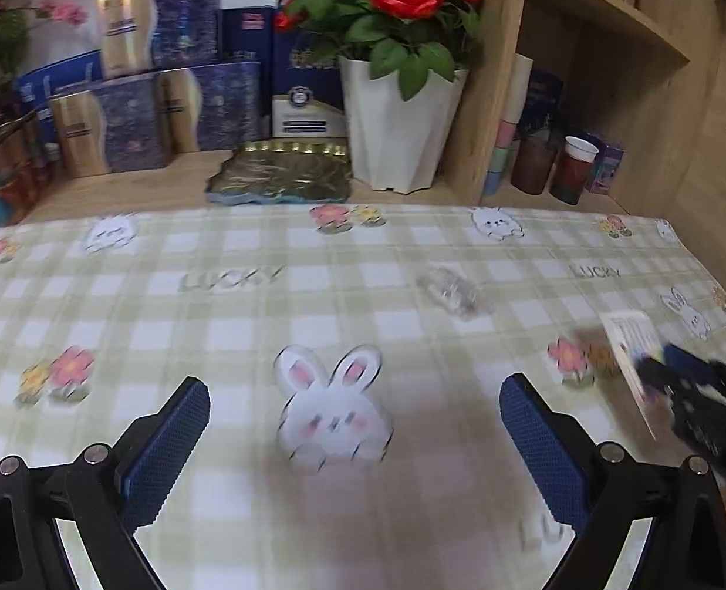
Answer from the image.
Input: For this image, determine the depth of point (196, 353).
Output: Estimated at 0.244 meters.
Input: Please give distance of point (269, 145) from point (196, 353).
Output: approx 0.467 meters
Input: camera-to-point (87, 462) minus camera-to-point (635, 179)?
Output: About -0.505 meters.
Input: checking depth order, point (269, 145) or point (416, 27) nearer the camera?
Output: Point (416, 27), by the look of it.
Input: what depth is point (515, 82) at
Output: Close to 0.411 meters.
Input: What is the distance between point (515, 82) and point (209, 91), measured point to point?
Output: My estimate is 0.484 meters.
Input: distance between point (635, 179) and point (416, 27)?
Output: It comes to 0.572 meters.
